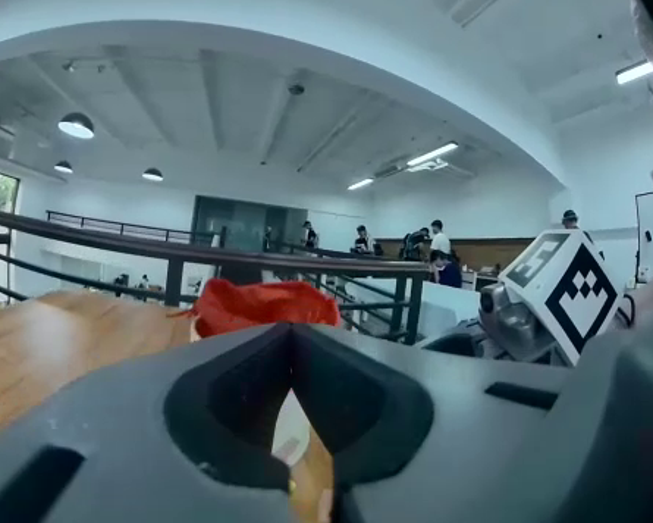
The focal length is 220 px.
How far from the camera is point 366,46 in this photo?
100.8 cm

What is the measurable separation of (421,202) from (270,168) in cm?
442.6

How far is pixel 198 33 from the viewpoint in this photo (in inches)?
26.26

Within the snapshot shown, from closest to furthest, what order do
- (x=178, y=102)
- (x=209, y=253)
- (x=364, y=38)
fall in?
(x=209, y=253), (x=364, y=38), (x=178, y=102)

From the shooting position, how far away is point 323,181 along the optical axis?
6.430 m

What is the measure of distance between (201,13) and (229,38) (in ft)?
0.741

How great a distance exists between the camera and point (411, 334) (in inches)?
53.15

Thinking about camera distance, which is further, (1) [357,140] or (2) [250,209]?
(2) [250,209]

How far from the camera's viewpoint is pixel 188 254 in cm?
83.1

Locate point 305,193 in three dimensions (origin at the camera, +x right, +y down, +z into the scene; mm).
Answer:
(-582, -2017, 6327)

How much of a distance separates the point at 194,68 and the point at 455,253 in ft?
21.716

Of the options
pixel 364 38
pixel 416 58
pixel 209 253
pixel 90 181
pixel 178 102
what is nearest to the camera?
pixel 209 253

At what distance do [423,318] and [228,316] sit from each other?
1563 millimetres

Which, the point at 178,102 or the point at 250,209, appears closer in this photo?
the point at 178,102

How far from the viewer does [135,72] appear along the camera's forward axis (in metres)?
2.017

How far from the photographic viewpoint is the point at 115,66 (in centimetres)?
160.0

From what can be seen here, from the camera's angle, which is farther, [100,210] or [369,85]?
[100,210]

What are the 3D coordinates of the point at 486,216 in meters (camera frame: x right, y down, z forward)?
(3.556, -0.826, 4.440)

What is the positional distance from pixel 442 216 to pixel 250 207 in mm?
5271

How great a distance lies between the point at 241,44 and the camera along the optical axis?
0.814 meters

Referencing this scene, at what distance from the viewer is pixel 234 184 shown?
5.578 m

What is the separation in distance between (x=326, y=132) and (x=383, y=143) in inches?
52.99

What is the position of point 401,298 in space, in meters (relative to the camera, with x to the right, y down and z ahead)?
(0.504, 0.259, 1.520)
